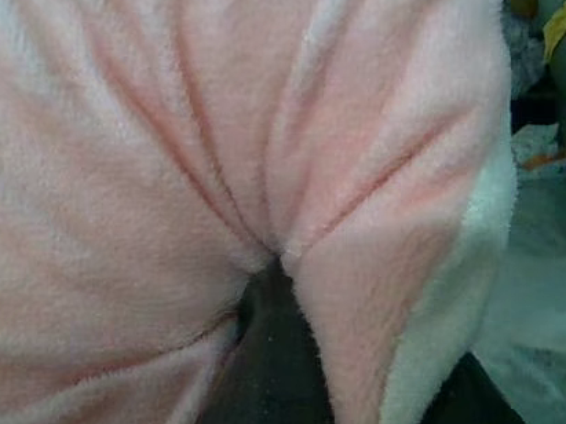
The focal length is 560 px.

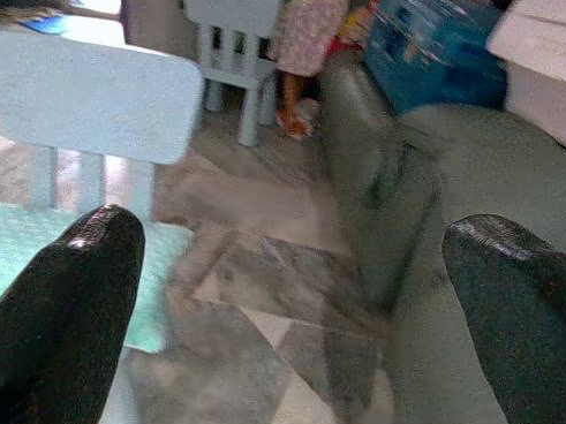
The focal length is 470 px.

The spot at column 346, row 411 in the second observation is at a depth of 1001 mm.
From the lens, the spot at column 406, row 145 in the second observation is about 1007 mm away.
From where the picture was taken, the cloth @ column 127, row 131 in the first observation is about 84 mm away.
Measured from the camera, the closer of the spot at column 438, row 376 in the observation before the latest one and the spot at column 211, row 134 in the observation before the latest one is the spot at column 438, row 376 in the observation before the latest one.
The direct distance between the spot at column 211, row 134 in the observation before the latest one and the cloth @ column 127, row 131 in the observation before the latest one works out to 12 mm.
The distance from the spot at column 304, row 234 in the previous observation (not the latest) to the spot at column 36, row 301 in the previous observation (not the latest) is 40 mm.
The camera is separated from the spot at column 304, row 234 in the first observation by 78 mm.
